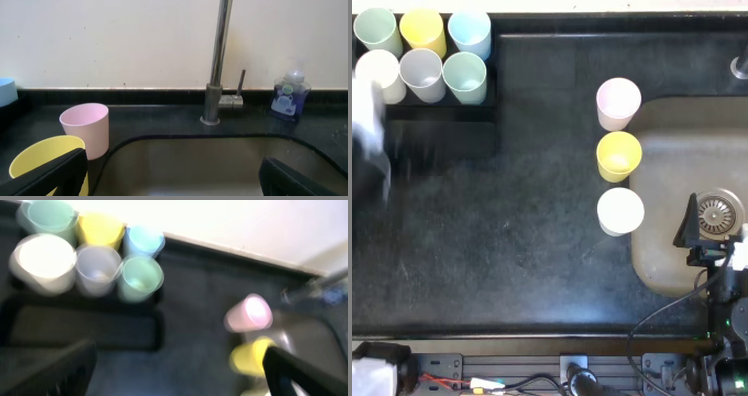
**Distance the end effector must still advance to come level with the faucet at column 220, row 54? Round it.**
12 inches.

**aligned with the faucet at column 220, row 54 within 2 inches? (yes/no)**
No.

